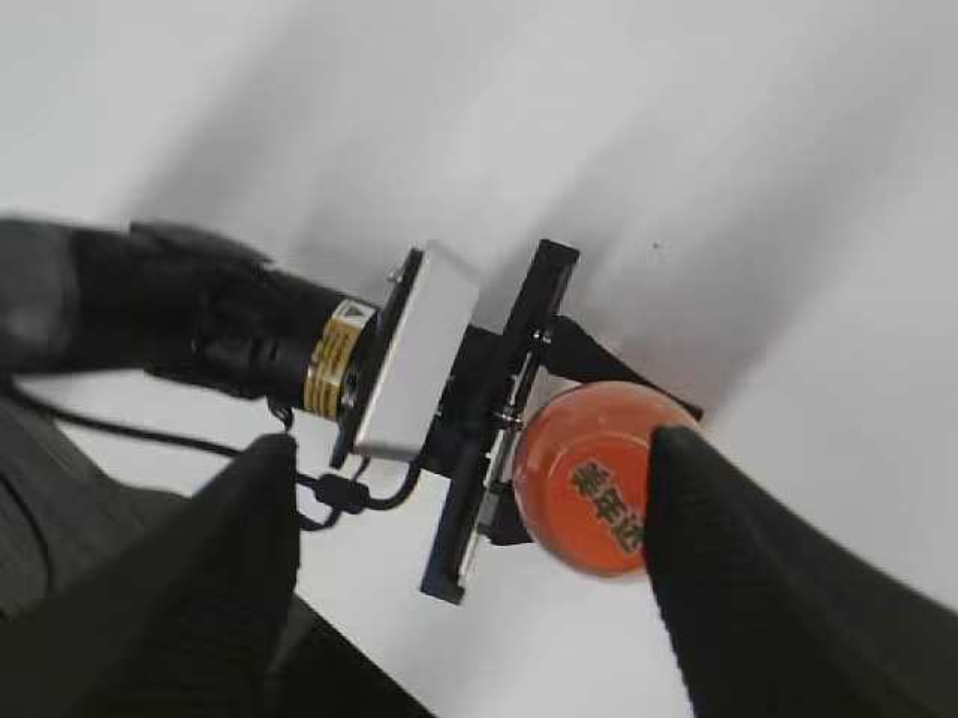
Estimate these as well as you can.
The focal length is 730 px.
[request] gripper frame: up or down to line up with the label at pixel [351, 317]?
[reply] Down.
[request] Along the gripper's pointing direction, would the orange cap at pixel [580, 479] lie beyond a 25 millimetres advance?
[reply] Yep.
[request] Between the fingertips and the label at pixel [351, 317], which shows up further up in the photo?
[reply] The label at pixel [351, 317].
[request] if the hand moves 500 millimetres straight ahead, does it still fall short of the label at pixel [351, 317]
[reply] Nope.
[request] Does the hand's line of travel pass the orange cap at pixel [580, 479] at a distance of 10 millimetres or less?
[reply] Nope.
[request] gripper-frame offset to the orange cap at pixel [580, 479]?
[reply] 24 millimetres right; 25 millimetres down; 35 millimetres forward.
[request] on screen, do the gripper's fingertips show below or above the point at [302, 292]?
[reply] Below.
